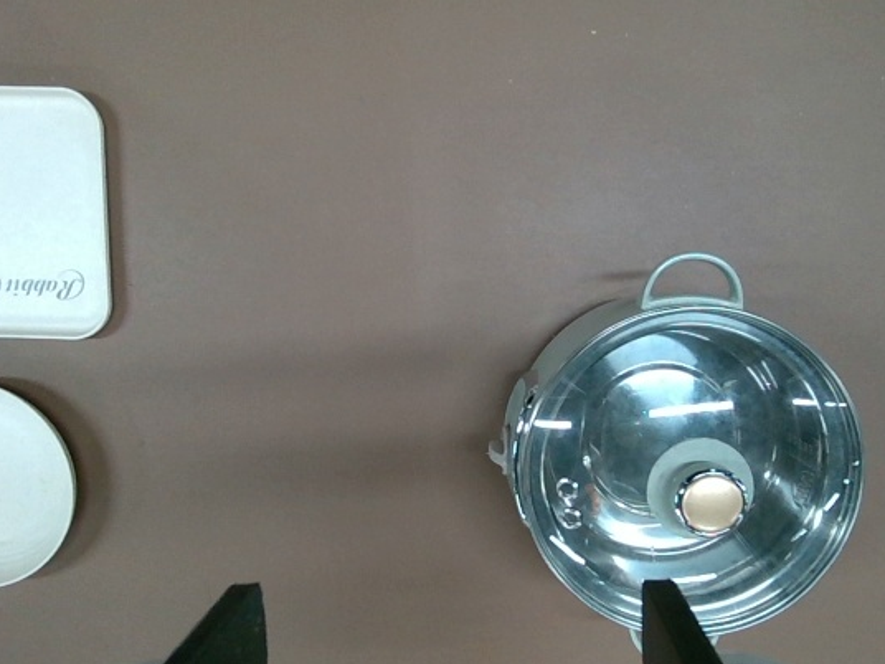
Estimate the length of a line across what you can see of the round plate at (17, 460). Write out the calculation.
Actual size ≈ 17.1 cm
Edges: (19, 400), (19, 578)
Size in the image = 578 − 400 = 178 px
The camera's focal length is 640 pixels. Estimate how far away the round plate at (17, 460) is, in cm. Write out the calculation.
Distance = focal length × actual size ÷ size in the image = 640 × 17.1 ÷ 178 = 61.5 cm
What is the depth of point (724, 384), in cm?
52.1
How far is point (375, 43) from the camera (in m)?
0.544
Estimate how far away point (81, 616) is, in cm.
62.5
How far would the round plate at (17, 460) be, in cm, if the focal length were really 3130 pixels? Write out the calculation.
Distance = focal length × actual size ÷ size in the image = 3130 × 17.1 ÷ 178 = 300.7 cm
